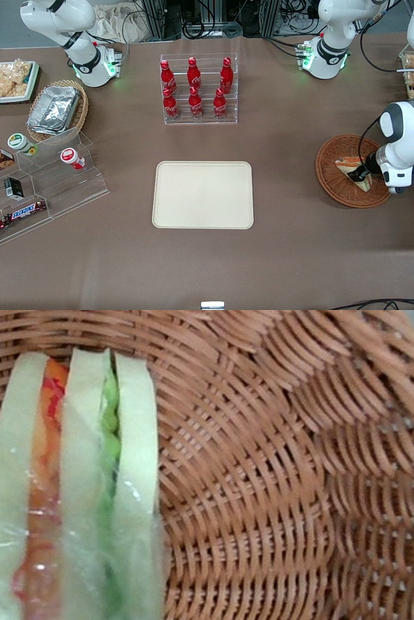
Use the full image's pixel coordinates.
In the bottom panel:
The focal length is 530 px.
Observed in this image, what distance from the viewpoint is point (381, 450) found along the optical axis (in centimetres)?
19.0

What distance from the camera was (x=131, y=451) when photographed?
16.1cm

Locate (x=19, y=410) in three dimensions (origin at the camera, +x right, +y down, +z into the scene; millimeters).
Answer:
(-58, -17, 159)

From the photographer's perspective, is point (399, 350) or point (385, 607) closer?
point (399, 350)

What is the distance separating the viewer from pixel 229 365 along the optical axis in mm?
198

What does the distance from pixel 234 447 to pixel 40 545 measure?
89 millimetres

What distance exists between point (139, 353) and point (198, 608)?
0.348ft

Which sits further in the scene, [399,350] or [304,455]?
[304,455]

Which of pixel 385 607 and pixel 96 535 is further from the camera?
pixel 385 607

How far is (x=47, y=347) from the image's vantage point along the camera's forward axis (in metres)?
0.191

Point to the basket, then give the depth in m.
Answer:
(324, 457), 0.206 m

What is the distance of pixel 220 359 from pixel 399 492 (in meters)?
0.078

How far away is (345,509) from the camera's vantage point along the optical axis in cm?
21.1

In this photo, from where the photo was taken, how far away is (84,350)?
193mm

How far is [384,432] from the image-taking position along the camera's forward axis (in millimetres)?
186

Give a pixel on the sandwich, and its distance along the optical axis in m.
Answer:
(66, 580), 0.141 m

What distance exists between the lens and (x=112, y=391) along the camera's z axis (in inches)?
6.72

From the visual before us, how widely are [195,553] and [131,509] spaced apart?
0.224ft

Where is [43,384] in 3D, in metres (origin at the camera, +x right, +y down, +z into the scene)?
(-0.052, -0.026, 0.166)
